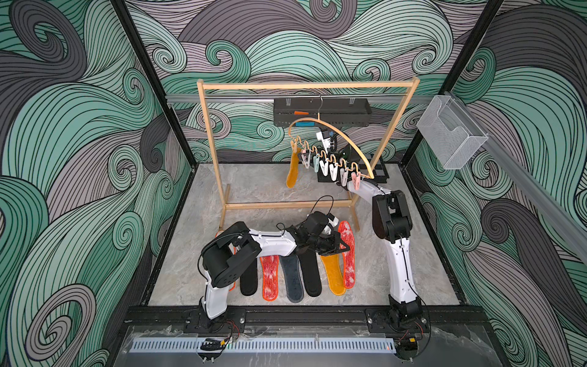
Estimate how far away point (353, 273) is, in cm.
81.5
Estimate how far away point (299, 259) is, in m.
0.874
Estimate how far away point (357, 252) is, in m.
0.912
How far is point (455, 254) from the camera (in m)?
0.903
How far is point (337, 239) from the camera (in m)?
0.749
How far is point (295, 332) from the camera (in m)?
0.735
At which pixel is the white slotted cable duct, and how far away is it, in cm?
(377, 343), 71.3 cm
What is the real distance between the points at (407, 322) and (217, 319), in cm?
57.2
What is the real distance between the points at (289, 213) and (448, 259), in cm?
70.1
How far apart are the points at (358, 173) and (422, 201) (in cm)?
68.6
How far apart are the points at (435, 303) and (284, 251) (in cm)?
60.5
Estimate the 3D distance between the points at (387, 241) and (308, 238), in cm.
22.9
